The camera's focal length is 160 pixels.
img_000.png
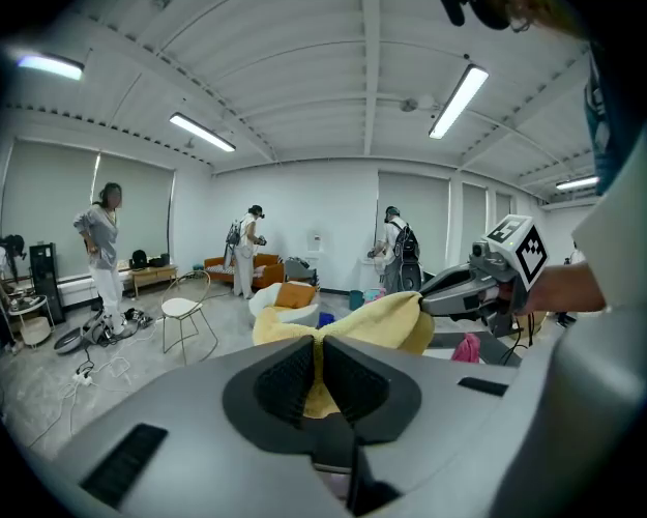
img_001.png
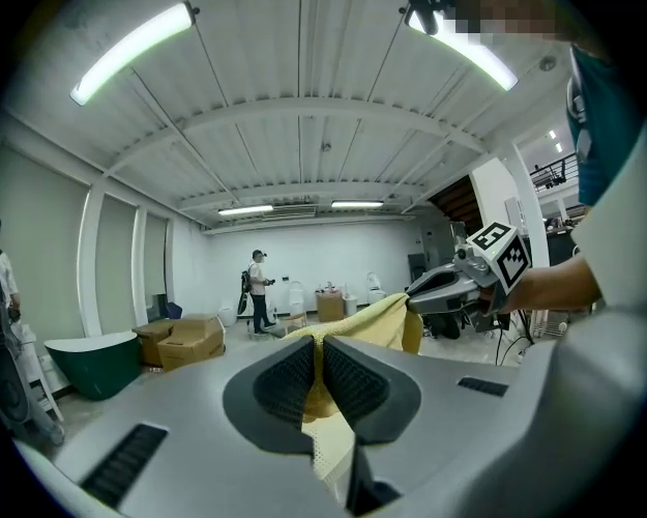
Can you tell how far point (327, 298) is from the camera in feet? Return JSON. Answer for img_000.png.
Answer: {"answer_ft": 9.9}
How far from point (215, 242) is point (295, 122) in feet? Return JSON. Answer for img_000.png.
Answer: {"answer_ft": 11.6}
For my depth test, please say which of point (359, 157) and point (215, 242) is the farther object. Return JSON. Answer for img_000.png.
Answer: {"answer": "point (215, 242)"}
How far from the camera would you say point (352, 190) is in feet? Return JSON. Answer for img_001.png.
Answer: {"answer_ft": 10.6}
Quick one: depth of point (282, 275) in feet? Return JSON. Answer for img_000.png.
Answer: {"answer_ft": 10.4}
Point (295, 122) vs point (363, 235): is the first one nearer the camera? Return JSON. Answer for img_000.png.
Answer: {"answer": true}
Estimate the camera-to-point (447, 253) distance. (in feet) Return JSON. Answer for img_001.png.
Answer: {"answer_ft": 11.0}
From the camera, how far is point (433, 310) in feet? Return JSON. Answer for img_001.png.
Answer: {"answer_ft": 0.7}
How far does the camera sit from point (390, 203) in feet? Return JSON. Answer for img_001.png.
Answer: {"answer_ft": 13.2}
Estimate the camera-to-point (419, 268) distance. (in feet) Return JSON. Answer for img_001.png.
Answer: {"answer_ft": 16.4}
